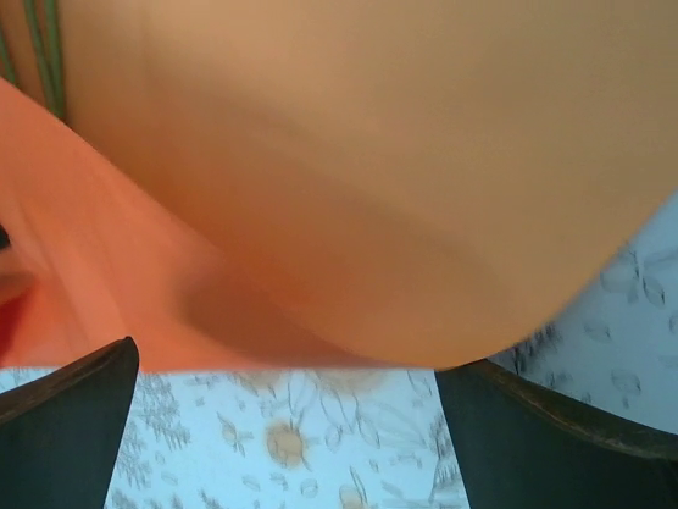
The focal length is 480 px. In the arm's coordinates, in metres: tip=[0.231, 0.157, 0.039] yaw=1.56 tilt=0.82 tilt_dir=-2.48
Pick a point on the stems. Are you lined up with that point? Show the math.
Stems: pixel (38, 50)
Where the gripper would land if lowered straight down: (326, 329)
Gap right in the image ≈ -0.152 m
Gap up in the image ≈ 0.108 m
Image right, in the arm's axes = (cos(yaw), sin(yaw)) = (cos(1.56), sin(1.56)) = (0.011, 1.000)
Image up, in the arm's axes = (-sin(yaw), cos(yaw)) = (-1.000, 0.011)
Move = gap right · image right + gap up · image up = -0.152 · (0.011, 1.000) + 0.108 · (-1.000, 0.011) = (-0.110, -0.151) m
New position = tip + move = (0.231, 0.157) + (-0.110, -0.151) = (0.121, 0.006) m
Length of the move = √((-0.110)² + (-0.151)²) = 0.187 m
Lined up (within 0.02 m)? 0.187 ≥ 0.02, so no
